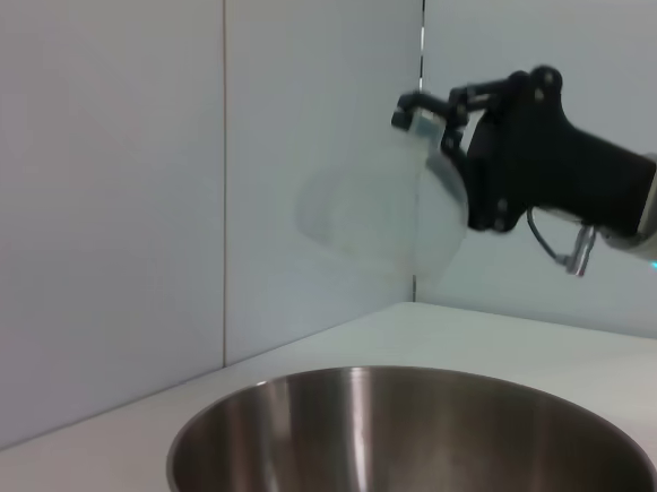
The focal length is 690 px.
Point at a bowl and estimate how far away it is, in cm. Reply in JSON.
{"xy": [415, 425], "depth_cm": 41.1}
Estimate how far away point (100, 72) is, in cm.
55.5
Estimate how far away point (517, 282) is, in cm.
95.8
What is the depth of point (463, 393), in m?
0.41
